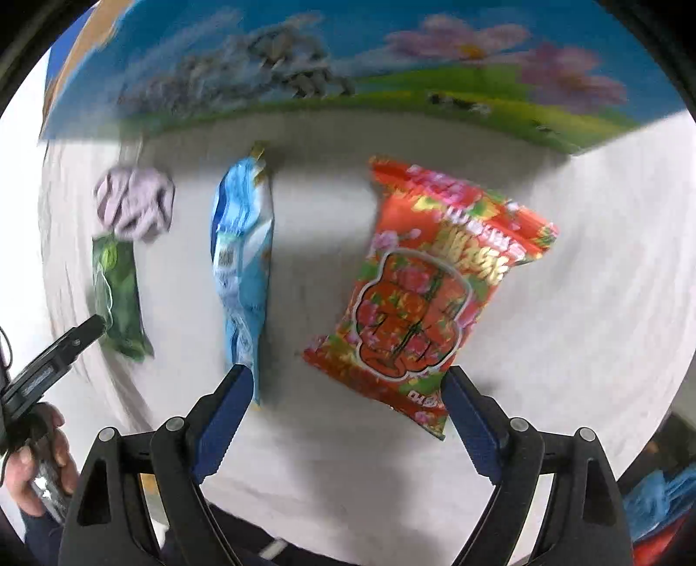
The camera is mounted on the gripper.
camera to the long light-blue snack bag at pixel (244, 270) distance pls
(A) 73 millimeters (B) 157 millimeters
B
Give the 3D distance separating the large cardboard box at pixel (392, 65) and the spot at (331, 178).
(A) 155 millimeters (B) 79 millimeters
B
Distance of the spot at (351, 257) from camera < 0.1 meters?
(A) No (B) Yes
A
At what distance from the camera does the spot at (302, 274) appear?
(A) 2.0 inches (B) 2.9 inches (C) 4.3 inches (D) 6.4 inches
D
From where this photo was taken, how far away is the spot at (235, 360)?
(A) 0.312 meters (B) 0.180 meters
B
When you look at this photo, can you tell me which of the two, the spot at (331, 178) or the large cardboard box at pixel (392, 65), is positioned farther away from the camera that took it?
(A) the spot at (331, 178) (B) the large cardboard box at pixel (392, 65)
A
